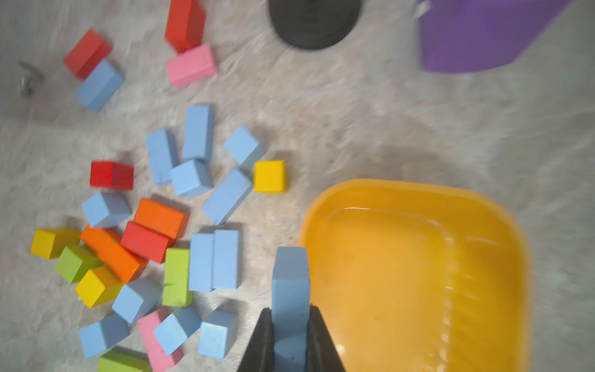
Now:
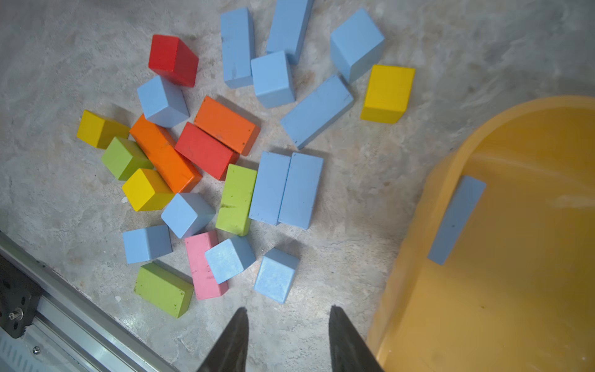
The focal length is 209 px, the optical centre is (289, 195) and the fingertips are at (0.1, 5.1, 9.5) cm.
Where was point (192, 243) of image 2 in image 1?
[144, 323]
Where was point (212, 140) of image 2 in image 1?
[150, 233]
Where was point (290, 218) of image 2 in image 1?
[221, 283]
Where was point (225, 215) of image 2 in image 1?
[169, 292]
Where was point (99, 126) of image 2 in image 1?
[50, 239]
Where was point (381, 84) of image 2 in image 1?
[263, 174]
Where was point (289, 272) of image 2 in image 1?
[223, 330]
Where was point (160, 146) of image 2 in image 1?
[107, 245]
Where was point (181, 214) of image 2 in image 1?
[128, 302]
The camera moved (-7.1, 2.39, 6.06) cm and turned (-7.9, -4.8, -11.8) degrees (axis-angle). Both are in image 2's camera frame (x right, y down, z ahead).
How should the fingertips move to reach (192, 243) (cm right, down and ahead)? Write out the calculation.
Same point in image 1: (144, 323)
Lens distortion: small
Corrected for the turn = (144, 323) rotated by (7.9, 4.8, 11.8) degrees = (159, 255)
Disparity in x = 159 - 192 = -33 px
Pixels from centre = 159 - 289 = -130 px
Depth = (focal length * move right - pixels from centre * move ahead) / disparity = (209 * (-7.1) - (-130) * 6.06) / (-33) = (-1483.9 - (-787.8)) / (-33) = -696.1 / (-33) = 21.1 cm
Right of the camera ≈ -9.7 cm
Down from the camera ≈ 4.4 cm
Offset = (right, down, depth) - fingertips = (-9.7, 4.4, 21.1) - (0.1, 5.1, 9.5) = (-9.8, -0.7, 11.6) cm
Would closing now pinch that exact spot? no
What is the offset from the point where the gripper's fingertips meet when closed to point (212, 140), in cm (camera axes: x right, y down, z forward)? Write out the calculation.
Same point in image 1: (150, 233)
Lens distortion: small
Corrected for the turn = (150, 233) rotated by (7.9, 4.8, 11.8) degrees = (173, 177)
Disparity in x = 173 - 212 = -39 px
Pixels from centre = 173 - 289 = -116 px
Depth = (focal length * move right - pixels from centre * move ahead) / disparity = (209 * (-7.1) - (-116) * 6.06) / (-39) = (-1483.9 - (-702.96)) / (-39) = -780.94 / (-39) = 20.0 cm
Right of the camera ≈ -7.3 cm
Down from the camera ≈ -4.9 cm
Offset = (right, down, depth) - fingertips = (-7.3, -4.9, 20.0) - (0.1, 5.1, 9.5) = (-7.4, -10.0, 10.5) cm
Would closing now pinch that exact spot? no
